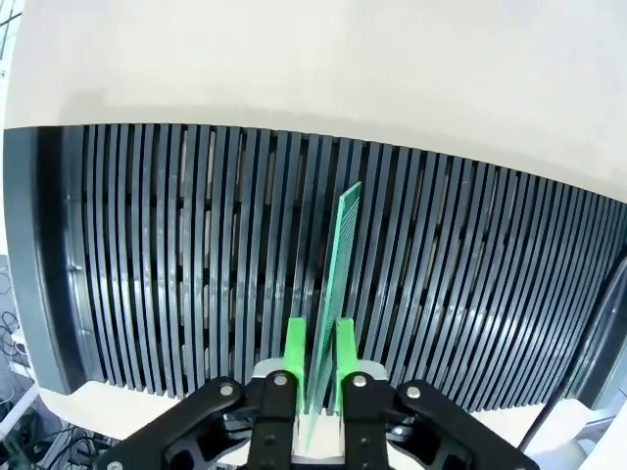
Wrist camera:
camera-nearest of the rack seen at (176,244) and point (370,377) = point (370,377)
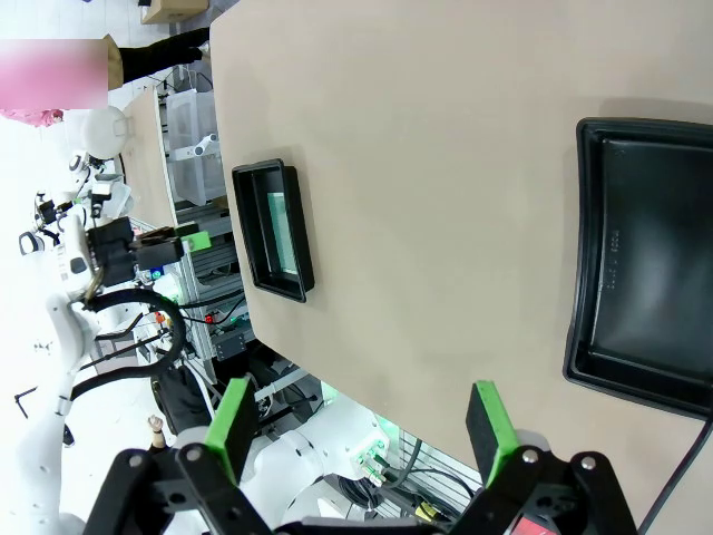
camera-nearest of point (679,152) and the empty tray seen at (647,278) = point (679,152)
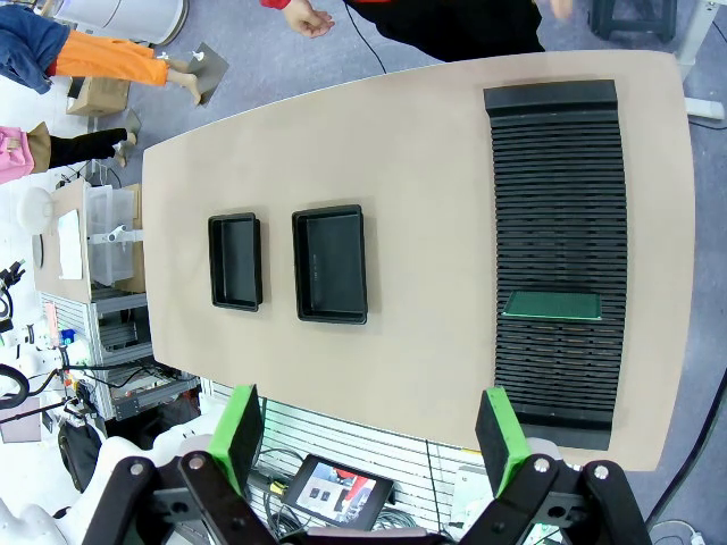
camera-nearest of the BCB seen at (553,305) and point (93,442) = BCB seen at (553,305)
